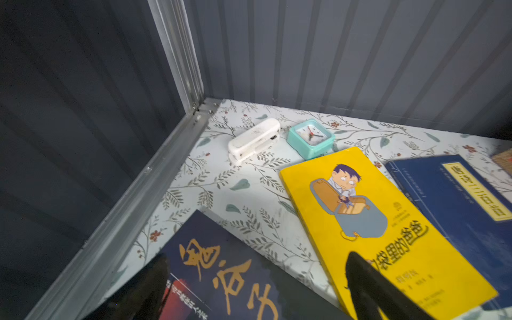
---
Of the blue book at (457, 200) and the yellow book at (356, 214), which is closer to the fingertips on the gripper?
yellow book
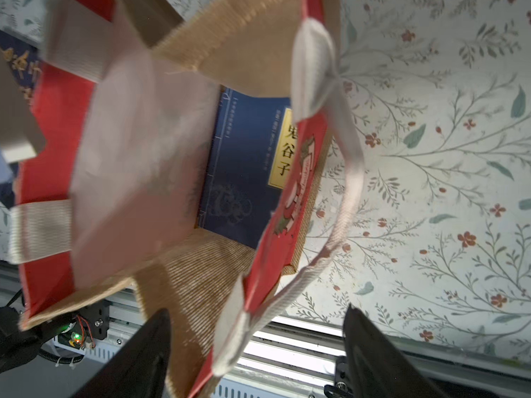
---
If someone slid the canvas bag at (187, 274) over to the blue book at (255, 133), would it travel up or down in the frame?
up
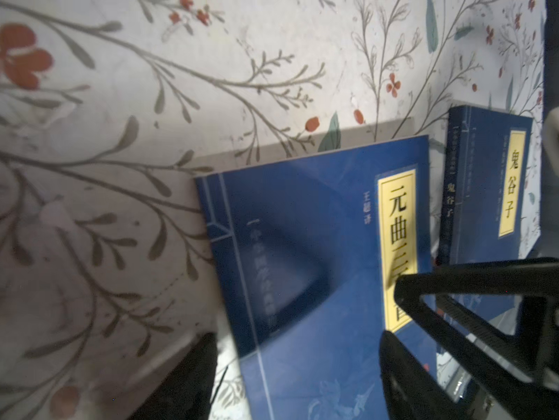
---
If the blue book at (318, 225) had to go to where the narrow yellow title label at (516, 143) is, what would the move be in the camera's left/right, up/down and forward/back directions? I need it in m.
right 0.193, up 0.064, forward 0.104
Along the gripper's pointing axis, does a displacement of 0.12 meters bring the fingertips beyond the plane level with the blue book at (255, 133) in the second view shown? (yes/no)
no
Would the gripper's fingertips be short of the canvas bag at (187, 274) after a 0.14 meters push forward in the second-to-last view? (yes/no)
no
